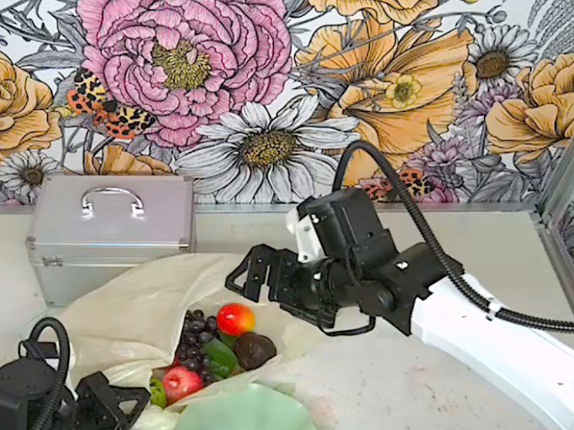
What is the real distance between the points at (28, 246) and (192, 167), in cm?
36.8
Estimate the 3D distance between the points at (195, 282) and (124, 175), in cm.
47.1
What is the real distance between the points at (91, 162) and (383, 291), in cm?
76.1
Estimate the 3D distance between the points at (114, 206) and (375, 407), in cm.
51.3
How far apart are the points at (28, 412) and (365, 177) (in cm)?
86.2
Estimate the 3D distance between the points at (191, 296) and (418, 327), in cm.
30.8
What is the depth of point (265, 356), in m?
0.943
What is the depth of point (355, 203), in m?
0.647
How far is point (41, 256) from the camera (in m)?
0.999
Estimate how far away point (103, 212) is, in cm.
102.7
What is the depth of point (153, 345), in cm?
78.8
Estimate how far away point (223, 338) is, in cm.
97.8
